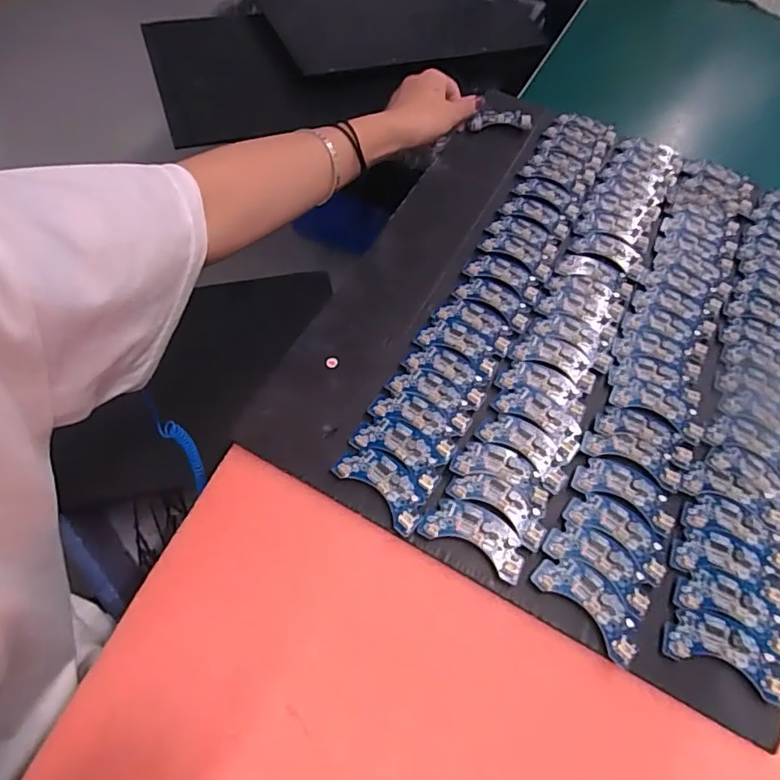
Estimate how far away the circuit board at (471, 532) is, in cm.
34.0
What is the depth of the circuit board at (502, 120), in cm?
56.4
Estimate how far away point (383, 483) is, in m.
0.353
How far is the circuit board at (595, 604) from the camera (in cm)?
32.2
